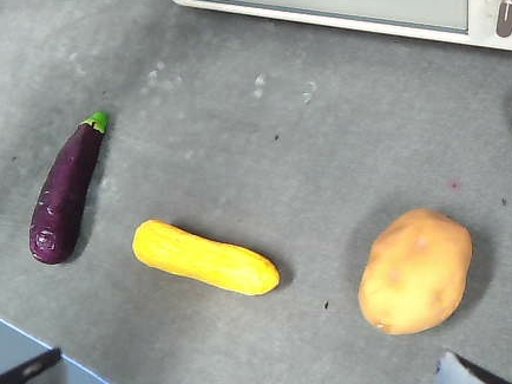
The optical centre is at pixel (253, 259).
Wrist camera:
Measured from the gripper fingertips, where does the tan-orange potato sit? Use inches and the camera axes x right, y down, z forward, and give x, y, z. Answer: (4.0, -0.7, 7.7)
from the fingertips to the yellow corn cob, what's the x, y, z offset in inches? axes are x right, y down, z forward. Answer: (-1.5, -1.1, 10.9)
the fingertips are the origin. camera axes are x right, y down, z forward. where is the purple eggplant, in inches? Answer: (-6.7, -3.5, 14.1)
